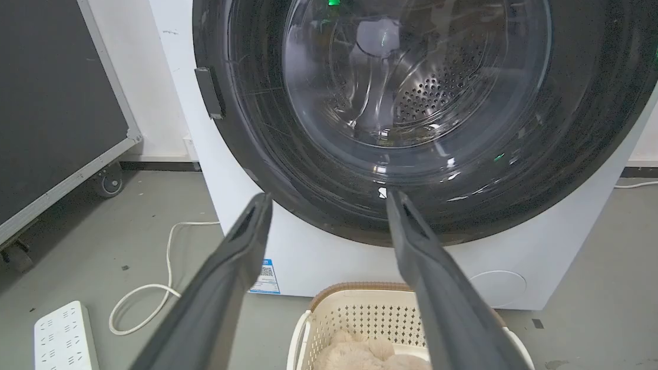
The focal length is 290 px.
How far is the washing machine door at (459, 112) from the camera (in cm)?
32.3
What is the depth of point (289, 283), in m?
0.59
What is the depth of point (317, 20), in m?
0.35
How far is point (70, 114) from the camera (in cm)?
83.2
